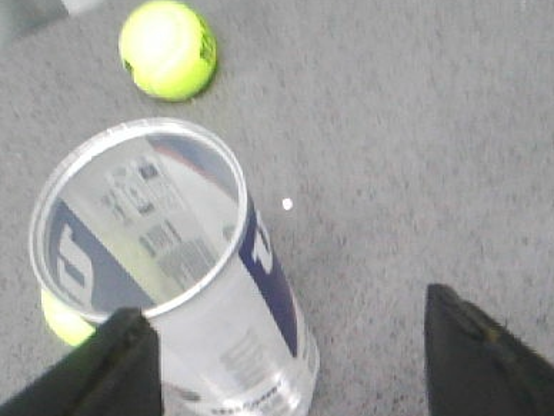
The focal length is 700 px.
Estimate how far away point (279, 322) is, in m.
0.29
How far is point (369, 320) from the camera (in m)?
0.42
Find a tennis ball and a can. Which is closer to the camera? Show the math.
Tennis ball: at (166, 45), depth ≈ 47.9 cm
Can: at (147, 223), depth ≈ 28.9 cm
Comparison: 28.9 < 47.9
Closer: can
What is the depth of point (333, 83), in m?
0.51
